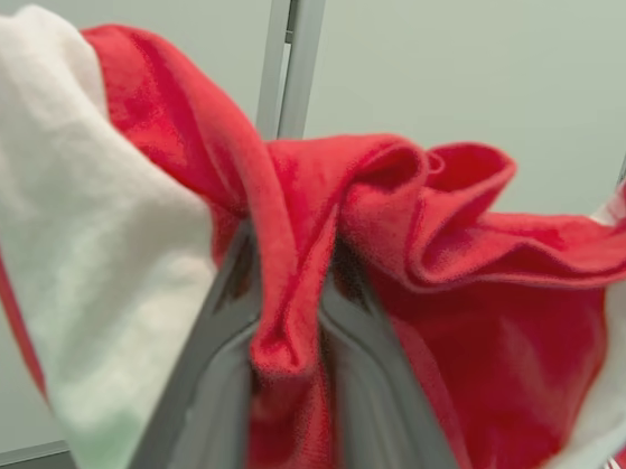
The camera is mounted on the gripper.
the surface at <440, 57> depth (from camera):
96 cm
the surface at <89, 199> distance to camera:
11 cm
the surface at <510, 131> distance to camera:
112 cm
the surface at <300, 100> distance from viewpoint:
84 cm
distance from camera to the surface at <52, 452>:
79 cm
